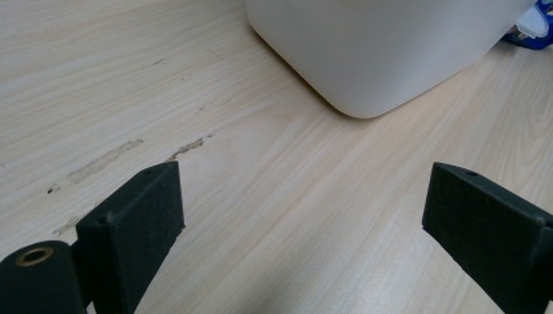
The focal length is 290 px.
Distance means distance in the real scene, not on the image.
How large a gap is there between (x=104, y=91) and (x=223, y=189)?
0.366 ft

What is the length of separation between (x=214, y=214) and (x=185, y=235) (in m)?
0.02

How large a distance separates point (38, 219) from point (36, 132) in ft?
0.19

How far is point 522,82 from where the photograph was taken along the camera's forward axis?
337 millimetres

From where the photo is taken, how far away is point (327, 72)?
8.59 inches

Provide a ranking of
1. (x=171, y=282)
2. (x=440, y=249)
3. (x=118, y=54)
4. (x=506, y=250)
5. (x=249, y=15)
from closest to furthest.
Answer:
(x=506, y=250), (x=171, y=282), (x=440, y=249), (x=118, y=54), (x=249, y=15)

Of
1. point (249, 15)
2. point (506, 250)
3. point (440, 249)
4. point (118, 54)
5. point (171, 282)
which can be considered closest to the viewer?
point (506, 250)

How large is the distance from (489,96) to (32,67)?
1.339 ft

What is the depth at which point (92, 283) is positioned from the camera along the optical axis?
6.2cm

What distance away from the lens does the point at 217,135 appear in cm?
20.0

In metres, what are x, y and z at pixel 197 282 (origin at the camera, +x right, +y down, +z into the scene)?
(-0.040, 0.063, 0.146)

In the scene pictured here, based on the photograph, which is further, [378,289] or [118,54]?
[118,54]

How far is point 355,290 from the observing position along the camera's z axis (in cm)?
16.0

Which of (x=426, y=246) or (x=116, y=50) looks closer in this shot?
(x=426, y=246)

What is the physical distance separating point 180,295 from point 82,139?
0.11m

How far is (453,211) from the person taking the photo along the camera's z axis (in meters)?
0.09

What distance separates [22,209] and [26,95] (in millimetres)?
83

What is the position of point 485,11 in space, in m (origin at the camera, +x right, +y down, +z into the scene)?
(0.151, -0.105, 0.207)

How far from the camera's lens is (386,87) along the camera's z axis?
206 mm

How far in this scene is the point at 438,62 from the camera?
221 mm

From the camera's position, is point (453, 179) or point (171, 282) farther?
point (171, 282)

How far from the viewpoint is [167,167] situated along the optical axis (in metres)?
0.09

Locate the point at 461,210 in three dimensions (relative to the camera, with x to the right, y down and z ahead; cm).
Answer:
(5.3, 1.5, 8.2)
